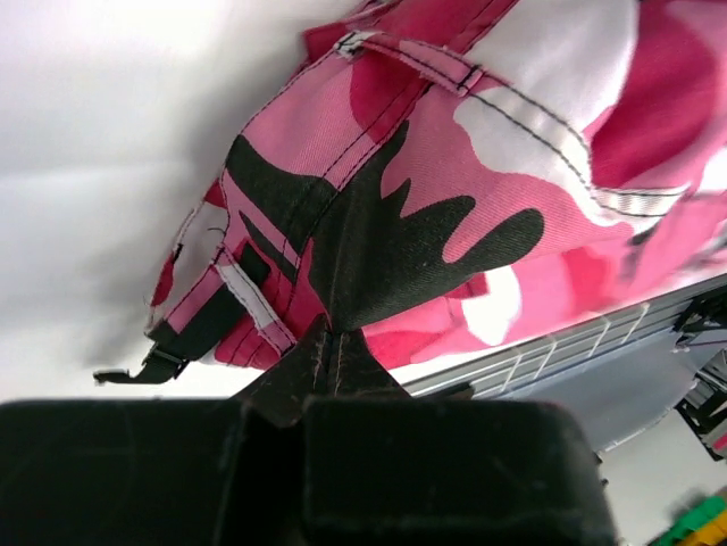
distance camera the point at 46,214
A rough figure will do. Answer in a sentence. The z-distance from the camera to the point at 46,214 is 7 inches.
How far would I have to move to get from the point at 304,319 to the point at 90,146 in a straight line? A rough figure will do. Answer in a sentence. As the crow flies, the point at 304,319 to the point at 90,146 is 4 inches.
I need to know which is nearer the camera, the point at 304,319 or the point at 243,378. Answer in a sentence. In the depth comparison of the point at 304,319 and the point at 243,378, the closer one is the point at 304,319.
Tell me how much more distant the point at 172,59 is than the point at 340,251. A rough figure will do. Answer in a sentence. The depth offset of the point at 172,59 relative to the point at 340,251 is 1 inch.
Depth estimate for the point at 299,369, please. A rough figure will do. Answer in a sentence. Looking through the camera, the point at 299,369 is about 4 inches away.
Could you estimate how far the point at 90,146 is from the camera? A rough figure will do. Answer in a sentence. The camera is separated from the point at 90,146 by 6 inches.
Tell me how far it is between the point at 172,59 and the point at 299,369. A rough figure will do. Answer in a sentence. The point at 172,59 and the point at 299,369 sit about 5 inches from each other.
